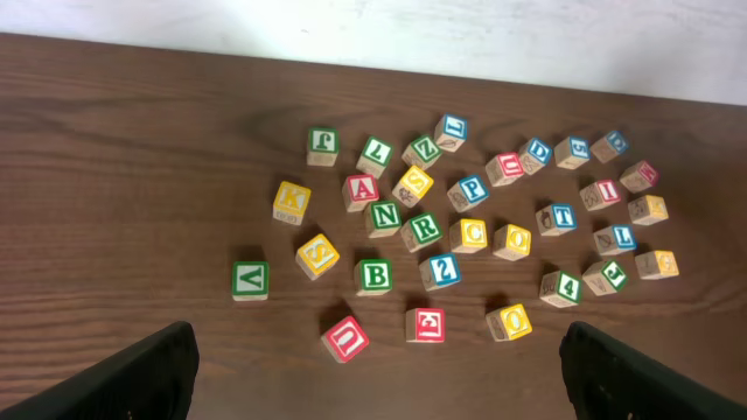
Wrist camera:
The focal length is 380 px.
Q: How far does the yellow cube located at (318,256) lie from the point of view of this shot?
A: about 0.358 m
Q: The yellow cube located at (318,256) — how wide is it in reality?
A: about 0.035 m
Q: In the actual world, the red-lettered cube located at (346,338) is how far from the yellow cube located at (318,256)?
A: about 0.079 m
